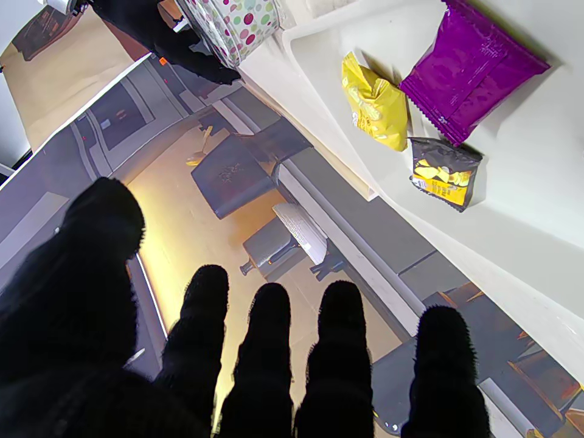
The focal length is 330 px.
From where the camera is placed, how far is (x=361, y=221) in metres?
0.591

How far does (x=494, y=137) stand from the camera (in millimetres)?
235

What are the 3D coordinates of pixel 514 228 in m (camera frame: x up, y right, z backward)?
(-0.008, 0.172, -0.284)

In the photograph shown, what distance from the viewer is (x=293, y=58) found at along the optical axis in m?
0.318

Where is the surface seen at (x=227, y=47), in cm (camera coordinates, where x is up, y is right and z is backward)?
(21.3, -8.1, -40.8)

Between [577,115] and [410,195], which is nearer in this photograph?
[577,115]

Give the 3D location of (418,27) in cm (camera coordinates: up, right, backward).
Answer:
(12.1, 7.8, -22.2)

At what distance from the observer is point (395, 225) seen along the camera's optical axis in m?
0.576

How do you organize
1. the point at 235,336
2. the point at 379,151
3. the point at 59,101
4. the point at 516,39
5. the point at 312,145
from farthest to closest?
the point at 59,101
the point at 312,145
the point at 235,336
the point at 379,151
the point at 516,39

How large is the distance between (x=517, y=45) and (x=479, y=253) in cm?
18.2

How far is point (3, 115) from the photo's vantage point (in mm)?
2160

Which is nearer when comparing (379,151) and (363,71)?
(363,71)

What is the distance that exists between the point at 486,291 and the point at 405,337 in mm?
123

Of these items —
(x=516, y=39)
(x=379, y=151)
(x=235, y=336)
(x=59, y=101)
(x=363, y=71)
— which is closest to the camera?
(x=516, y=39)

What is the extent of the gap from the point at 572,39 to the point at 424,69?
7.6 cm

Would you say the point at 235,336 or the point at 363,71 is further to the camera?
the point at 235,336

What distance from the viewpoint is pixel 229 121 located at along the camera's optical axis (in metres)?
0.791

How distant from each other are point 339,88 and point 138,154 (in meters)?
0.678

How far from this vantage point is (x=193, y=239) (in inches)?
26.74

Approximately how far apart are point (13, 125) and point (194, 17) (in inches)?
106.16

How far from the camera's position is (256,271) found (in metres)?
0.605

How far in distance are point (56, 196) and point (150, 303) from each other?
52.5 centimetres

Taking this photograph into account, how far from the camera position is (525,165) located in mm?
230
